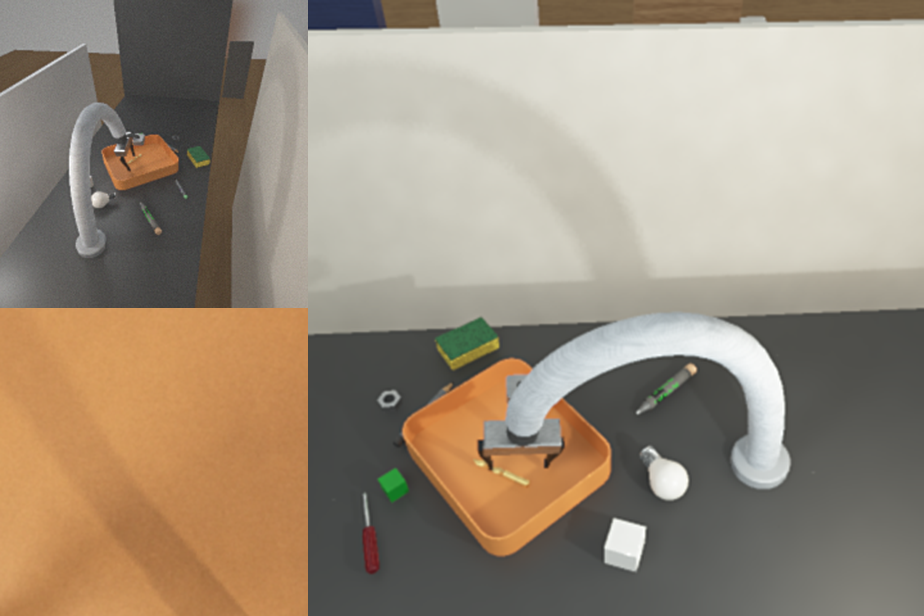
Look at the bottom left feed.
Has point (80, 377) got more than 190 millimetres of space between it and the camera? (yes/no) no
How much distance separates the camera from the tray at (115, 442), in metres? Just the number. 0.132
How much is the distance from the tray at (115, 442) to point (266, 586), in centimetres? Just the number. 5.3
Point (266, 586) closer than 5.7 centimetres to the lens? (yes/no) no
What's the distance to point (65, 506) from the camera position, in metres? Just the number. 0.131
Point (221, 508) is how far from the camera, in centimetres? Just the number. 13.0
